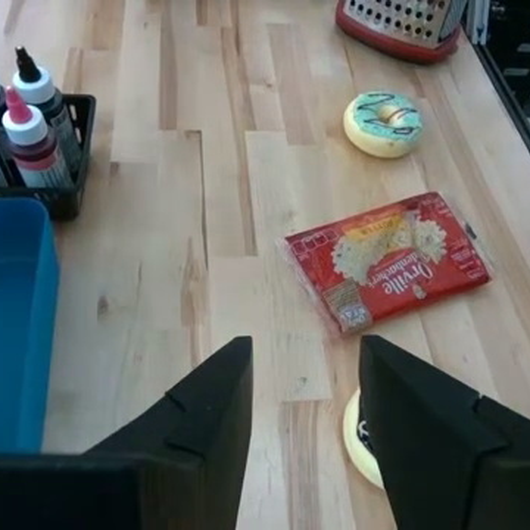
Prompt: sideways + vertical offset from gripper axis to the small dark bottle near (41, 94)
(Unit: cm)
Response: Left: 18.2cm, up: 5.7cm.

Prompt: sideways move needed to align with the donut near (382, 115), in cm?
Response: Right: 10.9cm.

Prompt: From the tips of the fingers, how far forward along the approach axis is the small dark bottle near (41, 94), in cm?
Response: 28.7cm.

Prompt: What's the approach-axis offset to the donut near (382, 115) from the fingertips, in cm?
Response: 42.2cm.

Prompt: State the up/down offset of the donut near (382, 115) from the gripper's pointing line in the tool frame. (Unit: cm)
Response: Up: 3.7cm.

